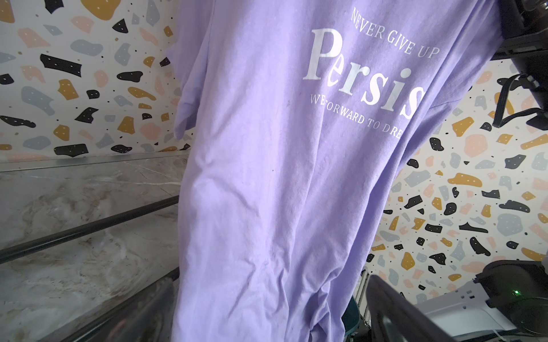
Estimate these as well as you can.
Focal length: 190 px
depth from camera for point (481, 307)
380 millimetres.

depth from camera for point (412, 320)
66 millimetres.

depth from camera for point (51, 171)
411 millimetres.

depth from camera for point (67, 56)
337 millimetres.

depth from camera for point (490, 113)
539 millimetres.

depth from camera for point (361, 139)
257 millimetres.

